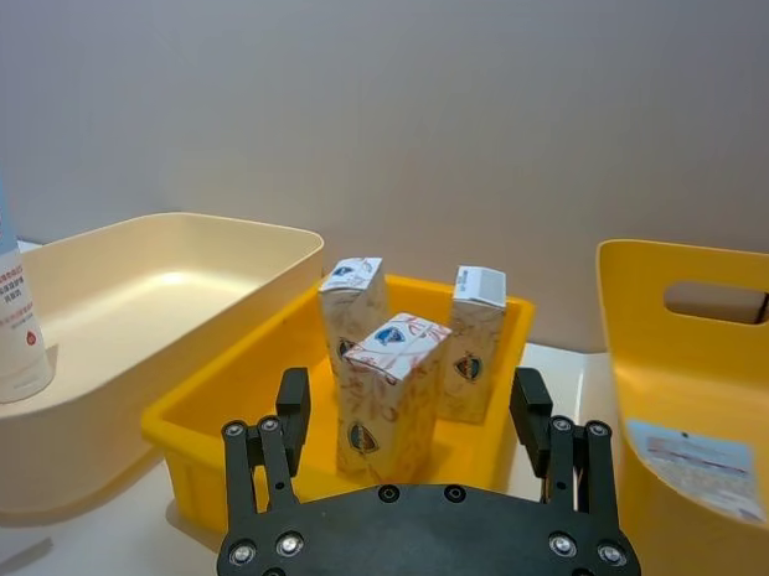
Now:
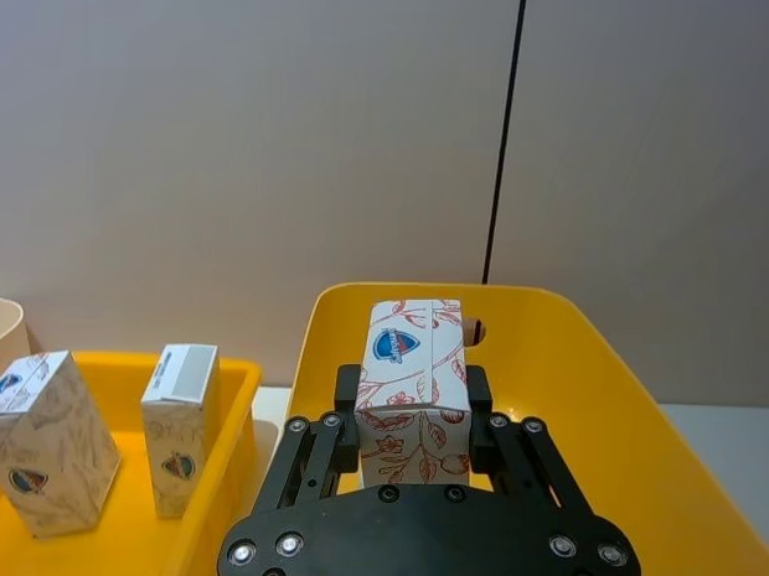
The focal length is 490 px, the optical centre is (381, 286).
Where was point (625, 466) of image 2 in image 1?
out of view
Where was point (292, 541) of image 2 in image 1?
on the gripper
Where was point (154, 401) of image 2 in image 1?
[463, 300]
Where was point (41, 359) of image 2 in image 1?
[363, 260]
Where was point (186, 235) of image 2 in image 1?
[470, 184]
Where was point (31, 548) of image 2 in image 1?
[337, 413]
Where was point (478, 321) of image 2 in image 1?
[766, 295]
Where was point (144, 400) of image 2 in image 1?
[455, 298]
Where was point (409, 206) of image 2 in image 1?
[707, 163]
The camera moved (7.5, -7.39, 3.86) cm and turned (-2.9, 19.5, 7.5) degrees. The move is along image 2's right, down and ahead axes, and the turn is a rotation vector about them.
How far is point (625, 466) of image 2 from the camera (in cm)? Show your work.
In image 1: out of view, so can't triangulate
Estimated depth ~ 29.5 cm
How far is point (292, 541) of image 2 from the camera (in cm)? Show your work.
In image 1: it moves with the camera, so can't triangulate
Estimated depth ~ 11.1 cm
